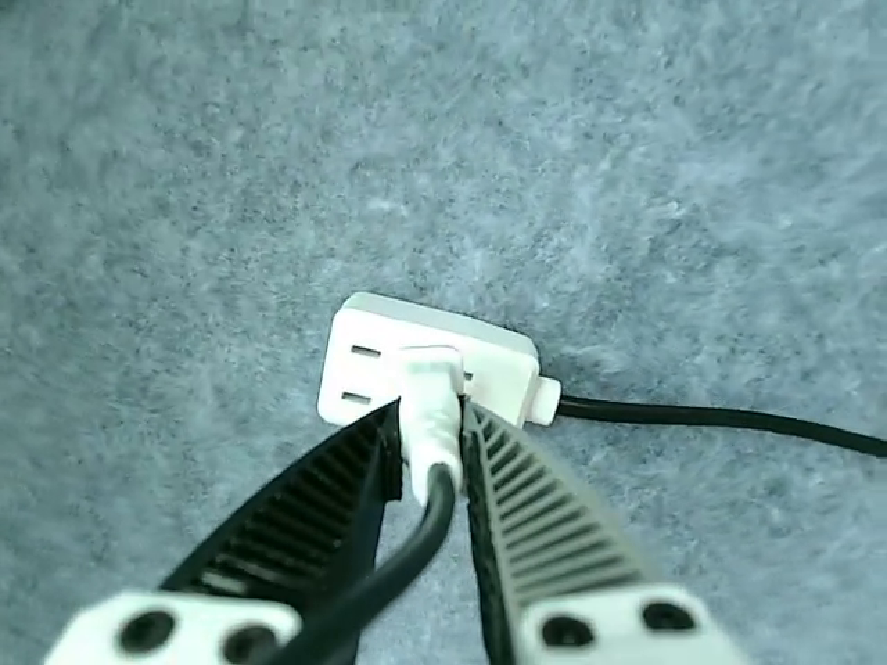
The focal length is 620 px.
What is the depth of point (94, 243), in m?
0.163
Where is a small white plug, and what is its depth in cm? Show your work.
Pixel: (430, 412)
Edges: (399, 427), (460, 424)
Span in pixels = sqrt((460 - 399)**2 + (427 - 424)**2) = 61 px
Actual span ~ 1.2 cm
Distance from the camera = focal length * actual span / span in pixels = 620 * 1.2 / 61 = 12.2 cm
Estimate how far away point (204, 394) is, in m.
0.175
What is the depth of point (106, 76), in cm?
14.8
